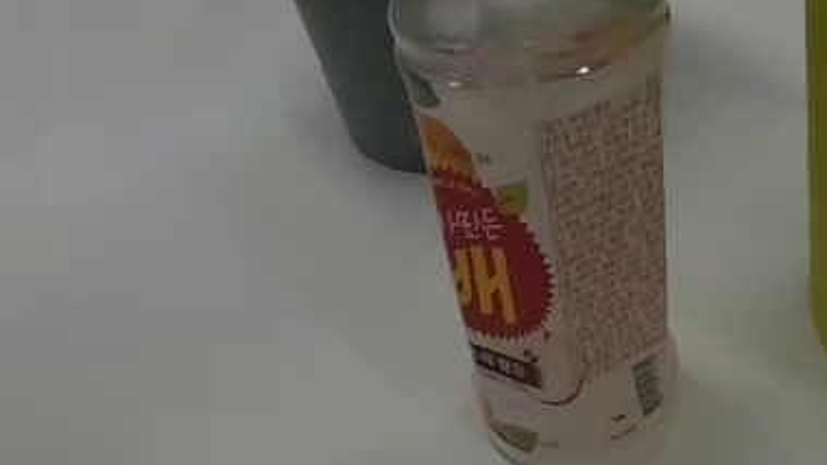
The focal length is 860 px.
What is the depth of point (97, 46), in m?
0.620
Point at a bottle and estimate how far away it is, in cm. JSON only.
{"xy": [529, 25], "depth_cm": 18.2}
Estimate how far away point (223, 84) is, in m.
0.541
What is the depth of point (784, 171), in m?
0.392
